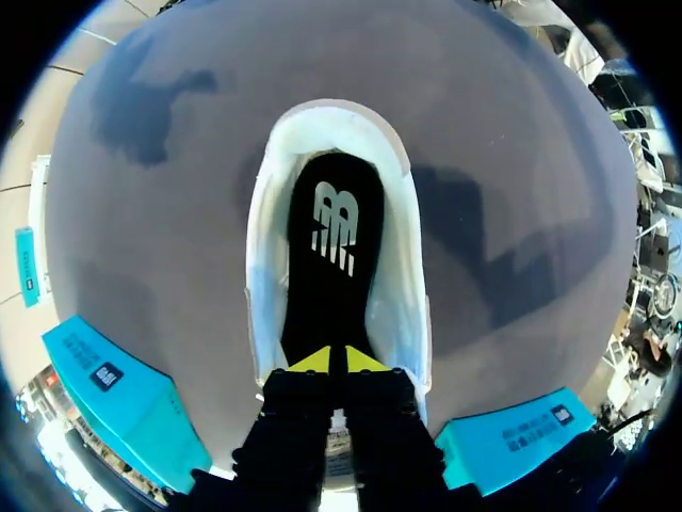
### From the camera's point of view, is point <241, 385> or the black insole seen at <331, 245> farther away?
point <241, 385>

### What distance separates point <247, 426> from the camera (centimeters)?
24

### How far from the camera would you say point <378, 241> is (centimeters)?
14

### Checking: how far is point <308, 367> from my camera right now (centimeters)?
9

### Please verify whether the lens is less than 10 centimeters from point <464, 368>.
No

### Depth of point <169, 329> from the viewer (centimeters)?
21

